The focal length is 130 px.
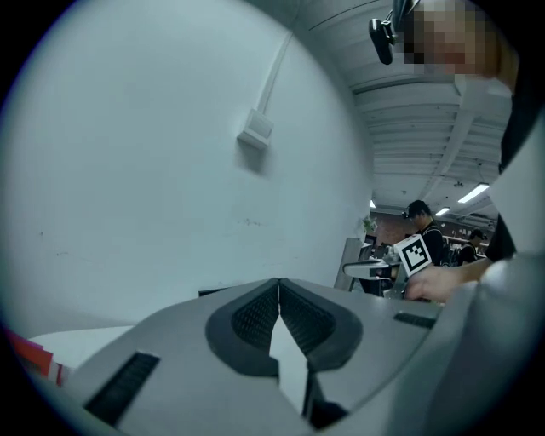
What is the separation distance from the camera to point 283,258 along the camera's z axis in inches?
20.04

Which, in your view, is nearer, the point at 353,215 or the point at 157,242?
the point at 157,242

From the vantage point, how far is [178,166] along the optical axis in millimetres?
238

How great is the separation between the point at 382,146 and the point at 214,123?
259.6 centimetres

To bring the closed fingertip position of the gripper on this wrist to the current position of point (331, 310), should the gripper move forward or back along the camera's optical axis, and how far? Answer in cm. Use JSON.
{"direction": "back", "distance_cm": 5.6}

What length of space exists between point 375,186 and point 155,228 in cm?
452.8

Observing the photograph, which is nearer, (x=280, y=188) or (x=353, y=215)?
(x=280, y=188)

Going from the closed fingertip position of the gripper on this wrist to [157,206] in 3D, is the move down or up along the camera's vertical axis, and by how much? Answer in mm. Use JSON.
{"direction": "up", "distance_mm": 77}

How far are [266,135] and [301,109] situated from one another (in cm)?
31.9

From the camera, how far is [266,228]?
433 mm

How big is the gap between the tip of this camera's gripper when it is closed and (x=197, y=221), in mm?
266

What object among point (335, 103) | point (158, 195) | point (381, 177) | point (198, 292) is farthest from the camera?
point (381, 177)

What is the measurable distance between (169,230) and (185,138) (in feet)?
0.70

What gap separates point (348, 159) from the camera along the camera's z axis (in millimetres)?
864

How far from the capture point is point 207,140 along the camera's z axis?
0.27 meters

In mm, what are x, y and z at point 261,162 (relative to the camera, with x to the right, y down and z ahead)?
(-41, -171, 379)

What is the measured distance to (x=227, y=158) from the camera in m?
0.31

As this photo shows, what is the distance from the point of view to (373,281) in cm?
24.0

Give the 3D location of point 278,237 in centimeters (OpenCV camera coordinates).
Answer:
(1.4, 7.4, 47.3)

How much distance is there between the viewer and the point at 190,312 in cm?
5.0

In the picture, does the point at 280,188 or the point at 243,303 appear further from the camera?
the point at 280,188

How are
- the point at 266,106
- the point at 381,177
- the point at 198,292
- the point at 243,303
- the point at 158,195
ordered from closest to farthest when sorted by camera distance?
1. the point at 243,303
2. the point at 158,195
3. the point at 198,292
4. the point at 266,106
5. the point at 381,177

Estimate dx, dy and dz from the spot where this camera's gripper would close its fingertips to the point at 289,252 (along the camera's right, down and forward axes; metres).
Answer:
(0.054, 0.095, 0.418)

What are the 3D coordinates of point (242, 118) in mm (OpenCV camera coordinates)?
(-92, -284, 312)

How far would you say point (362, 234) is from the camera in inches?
56.78

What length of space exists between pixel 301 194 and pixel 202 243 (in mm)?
412

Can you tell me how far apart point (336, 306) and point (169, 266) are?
35.1cm
